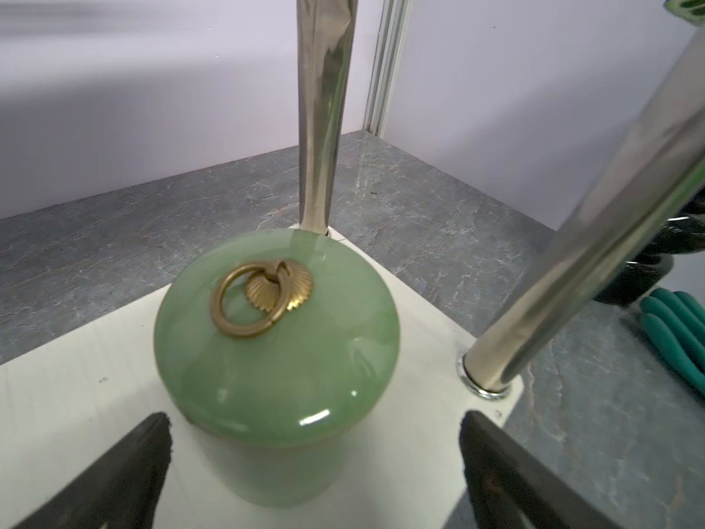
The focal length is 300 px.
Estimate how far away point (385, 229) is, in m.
0.389
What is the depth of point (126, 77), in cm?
37.9
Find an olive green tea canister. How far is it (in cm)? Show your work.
Position in the image: (276, 324)
Opposite edges: (185, 416), (391, 299)
Size in the image = √((391 - 185)² + (416 - 299)²) = 237 px
Real size ≈ 7.0 cm
Depth = focal length × real size / size in the image = 300 × 7.0 / 237 = 8.9 cm
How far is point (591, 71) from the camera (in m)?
0.367
